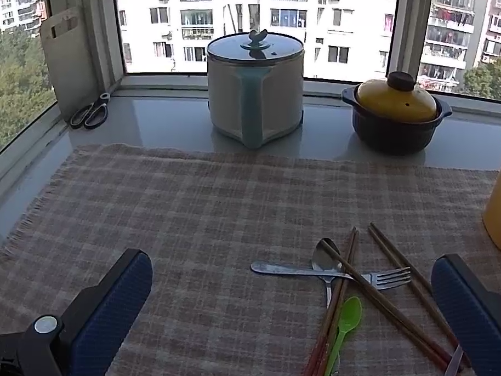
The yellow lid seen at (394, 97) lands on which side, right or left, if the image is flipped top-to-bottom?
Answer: right
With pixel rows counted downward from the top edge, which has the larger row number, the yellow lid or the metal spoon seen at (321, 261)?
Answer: the metal spoon
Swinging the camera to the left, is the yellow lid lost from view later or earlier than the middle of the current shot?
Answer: earlier
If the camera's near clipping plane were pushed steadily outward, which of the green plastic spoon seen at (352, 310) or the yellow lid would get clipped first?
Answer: the green plastic spoon
